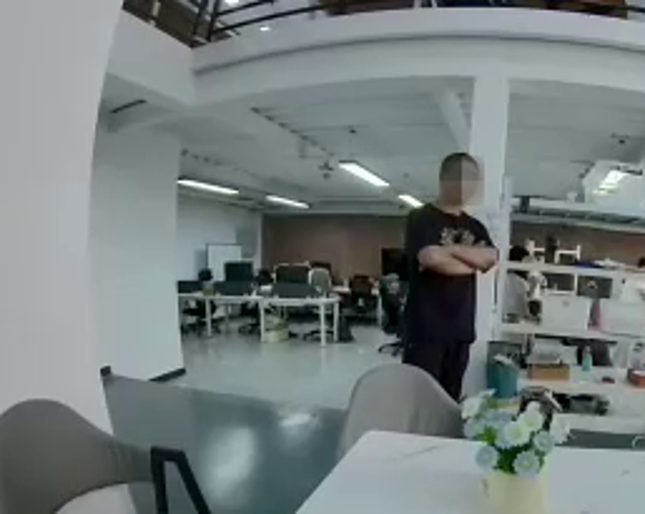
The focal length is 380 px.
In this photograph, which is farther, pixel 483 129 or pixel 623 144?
pixel 623 144

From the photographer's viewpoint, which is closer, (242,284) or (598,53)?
(598,53)

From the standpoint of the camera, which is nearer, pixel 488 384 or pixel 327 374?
pixel 488 384

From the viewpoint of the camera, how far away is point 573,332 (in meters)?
1.981

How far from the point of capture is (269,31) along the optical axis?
119.47 inches

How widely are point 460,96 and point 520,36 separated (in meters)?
0.966

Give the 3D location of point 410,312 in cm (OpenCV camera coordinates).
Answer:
(38.3, 24.4, 169.6)

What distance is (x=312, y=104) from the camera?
3864 mm

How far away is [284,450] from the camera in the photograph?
2455 millimetres

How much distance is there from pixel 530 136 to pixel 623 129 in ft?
3.152

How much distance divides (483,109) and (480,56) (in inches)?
15.00

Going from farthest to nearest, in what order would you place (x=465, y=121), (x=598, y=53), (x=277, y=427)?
(x=465, y=121)
(x=277, y=427)
(x=598, y=53)

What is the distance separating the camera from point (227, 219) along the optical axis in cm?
632.9

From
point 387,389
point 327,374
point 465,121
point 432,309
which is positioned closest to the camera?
point 387,389

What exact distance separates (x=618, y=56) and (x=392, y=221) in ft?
12.704

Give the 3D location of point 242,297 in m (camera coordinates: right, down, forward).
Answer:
(-1.168, 0.556, 5.891)

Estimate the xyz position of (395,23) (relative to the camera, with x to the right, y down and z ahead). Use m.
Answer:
(0.371, -1.609, 2.531)

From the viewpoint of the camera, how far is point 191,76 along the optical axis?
11.148 ft

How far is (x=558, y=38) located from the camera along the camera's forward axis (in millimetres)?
2042

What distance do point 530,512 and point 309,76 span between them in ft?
9.935

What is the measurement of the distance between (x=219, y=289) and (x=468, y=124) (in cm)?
425.0

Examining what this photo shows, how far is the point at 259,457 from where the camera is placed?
2373 millimetres

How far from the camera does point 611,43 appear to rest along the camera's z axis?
186.9 cm
